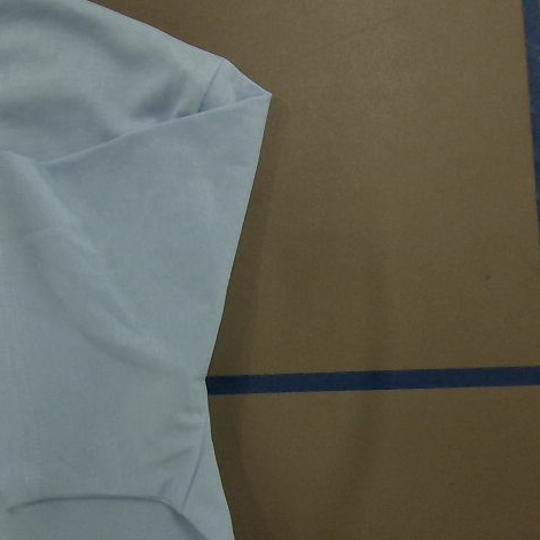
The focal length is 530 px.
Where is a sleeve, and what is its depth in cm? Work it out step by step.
Location: (100, 248)
Edges: (113, 139), (118, 499)
Size in the image = √((118 − 113)² + (499 − 139)²) = 360 px
Actual size ≈ 18.7 cm
Distance from the camera = focal length × actual size ÷ size in the image = 530 × 18.7 ÷ 360 = 27.5 cm
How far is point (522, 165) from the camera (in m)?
0.285
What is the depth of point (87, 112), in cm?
28.8
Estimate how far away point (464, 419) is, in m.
0.272
